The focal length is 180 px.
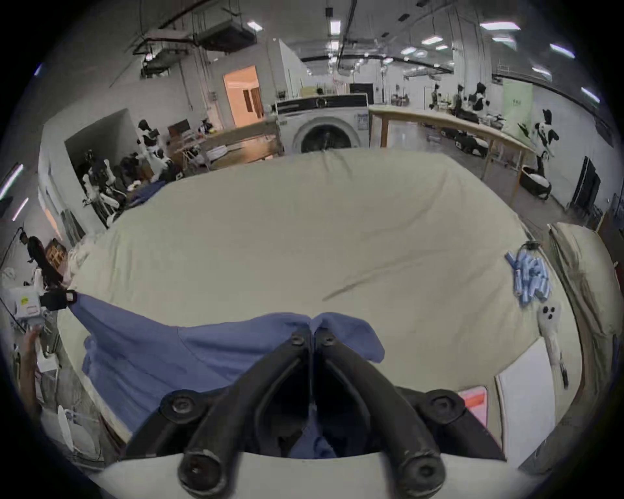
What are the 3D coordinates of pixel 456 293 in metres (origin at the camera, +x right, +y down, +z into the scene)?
(0.238, 0.072, 0.239)

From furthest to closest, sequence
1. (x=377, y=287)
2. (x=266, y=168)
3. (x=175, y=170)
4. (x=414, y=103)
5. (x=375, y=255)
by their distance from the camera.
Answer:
(x=414, y=103), (x=175, y=170), (x=266, y=168), (x=375, y=255), (x=377, y=287)

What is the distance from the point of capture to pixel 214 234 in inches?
16.82

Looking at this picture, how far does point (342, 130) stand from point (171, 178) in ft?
11.069

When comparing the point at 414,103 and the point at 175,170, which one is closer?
the point at 175,170

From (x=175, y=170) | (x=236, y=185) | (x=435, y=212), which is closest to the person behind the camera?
(x=435, y=212)

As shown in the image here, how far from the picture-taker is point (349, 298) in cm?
26.7

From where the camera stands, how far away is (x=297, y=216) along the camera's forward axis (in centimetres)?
42.5

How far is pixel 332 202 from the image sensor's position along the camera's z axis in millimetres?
448

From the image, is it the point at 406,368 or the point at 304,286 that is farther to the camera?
the point at 304,286

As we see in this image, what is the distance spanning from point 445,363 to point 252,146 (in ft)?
7.112

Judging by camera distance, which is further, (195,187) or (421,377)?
(195,187)

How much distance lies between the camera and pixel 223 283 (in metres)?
0.314

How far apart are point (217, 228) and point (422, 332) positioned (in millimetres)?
491

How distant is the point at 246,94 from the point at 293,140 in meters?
5.907

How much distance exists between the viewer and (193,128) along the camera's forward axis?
418.0 centimetres

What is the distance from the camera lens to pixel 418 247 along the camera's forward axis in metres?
0.316

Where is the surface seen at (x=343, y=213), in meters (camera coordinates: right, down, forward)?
(0.071, -0.082, 0.411)

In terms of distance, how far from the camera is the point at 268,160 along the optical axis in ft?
2.671

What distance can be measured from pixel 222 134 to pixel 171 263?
1.247 m

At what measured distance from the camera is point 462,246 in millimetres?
300

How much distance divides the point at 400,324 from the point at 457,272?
0.157 metres

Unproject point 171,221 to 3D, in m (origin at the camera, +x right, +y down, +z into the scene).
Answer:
(-0.503, -0.100, 0.532)
